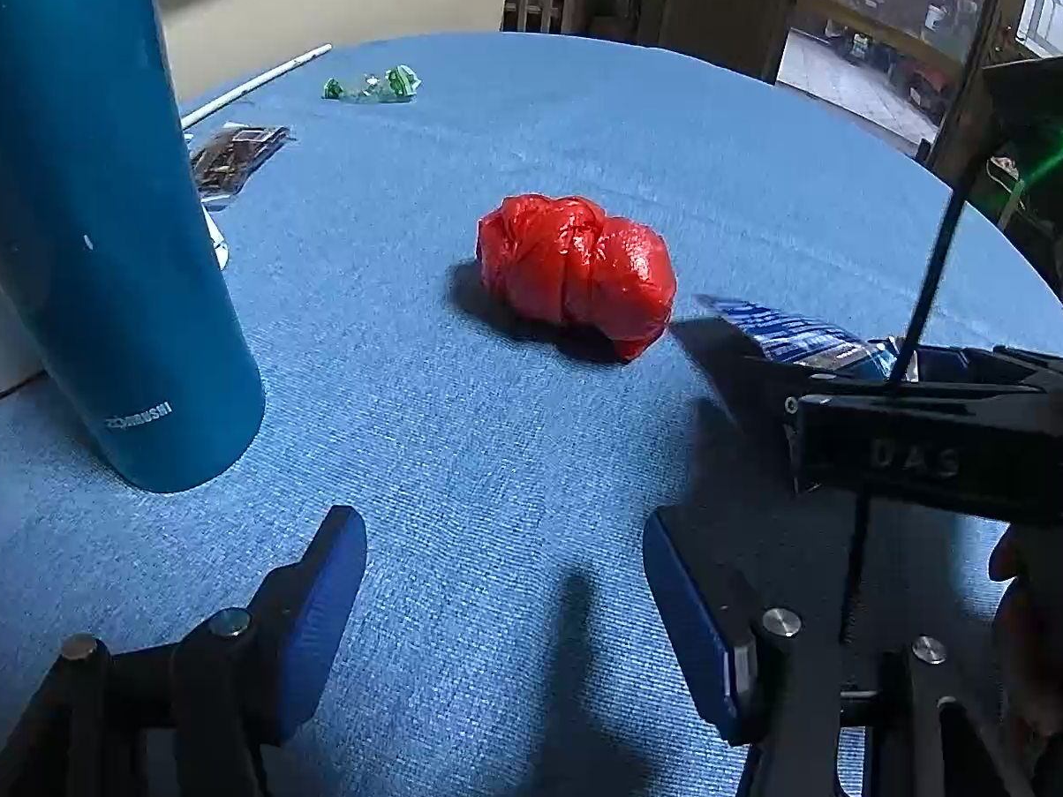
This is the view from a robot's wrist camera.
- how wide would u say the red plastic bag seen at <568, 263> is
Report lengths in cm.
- Just about 4.4 centimeters.
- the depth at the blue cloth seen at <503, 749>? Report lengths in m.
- Somewhere near 0.108 meters.
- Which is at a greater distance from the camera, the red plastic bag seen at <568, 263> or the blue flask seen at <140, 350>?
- The red plastic bag sits farther back.
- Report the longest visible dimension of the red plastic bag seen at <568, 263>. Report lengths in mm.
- It measures roughly 73 millimeters.
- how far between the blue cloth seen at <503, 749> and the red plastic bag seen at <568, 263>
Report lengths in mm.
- 143 millimeters or so.
